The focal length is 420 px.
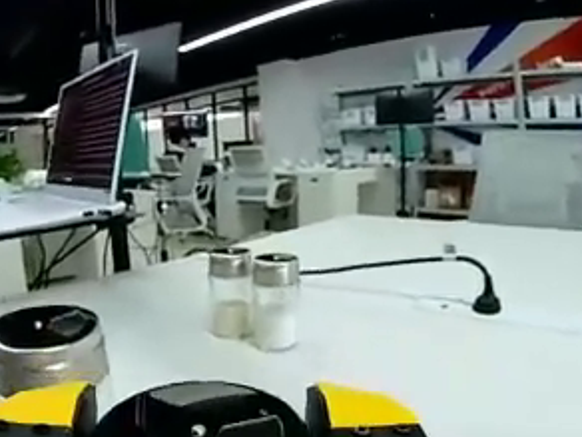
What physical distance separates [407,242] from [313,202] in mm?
2710

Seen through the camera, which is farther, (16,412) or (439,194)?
(439,194)

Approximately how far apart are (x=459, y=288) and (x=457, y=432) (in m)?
0.327

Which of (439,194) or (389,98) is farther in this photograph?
(439,194)

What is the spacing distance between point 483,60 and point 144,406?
5.549 meters

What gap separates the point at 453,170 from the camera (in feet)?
15.752

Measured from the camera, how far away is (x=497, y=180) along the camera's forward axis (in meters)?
1.364

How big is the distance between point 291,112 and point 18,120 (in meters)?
3.752

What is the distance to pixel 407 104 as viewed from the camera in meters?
3.779

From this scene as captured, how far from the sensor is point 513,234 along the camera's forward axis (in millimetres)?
863

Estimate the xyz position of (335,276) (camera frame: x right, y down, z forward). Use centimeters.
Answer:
(7.0, 8.8, 64.0)

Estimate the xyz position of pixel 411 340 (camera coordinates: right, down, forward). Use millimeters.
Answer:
(127, 123, 406)

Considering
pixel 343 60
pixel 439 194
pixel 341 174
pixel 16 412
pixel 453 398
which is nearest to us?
pixel 16 412

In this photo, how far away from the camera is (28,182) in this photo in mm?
2334

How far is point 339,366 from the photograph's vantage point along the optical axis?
36.1 centimetres

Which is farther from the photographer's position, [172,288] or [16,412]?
[172,288]

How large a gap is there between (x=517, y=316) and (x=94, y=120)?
2.263 feet

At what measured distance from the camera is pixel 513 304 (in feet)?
1.536

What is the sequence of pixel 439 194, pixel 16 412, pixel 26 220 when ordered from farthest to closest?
1. pixel 439 194
2. pixel 26 220
3. pixel 16 412

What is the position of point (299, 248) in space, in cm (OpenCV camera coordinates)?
(1.8, 5.9, 83.7)

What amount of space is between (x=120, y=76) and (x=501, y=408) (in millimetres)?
653

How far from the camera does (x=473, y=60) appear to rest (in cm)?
473.1

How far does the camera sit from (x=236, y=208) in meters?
4.118
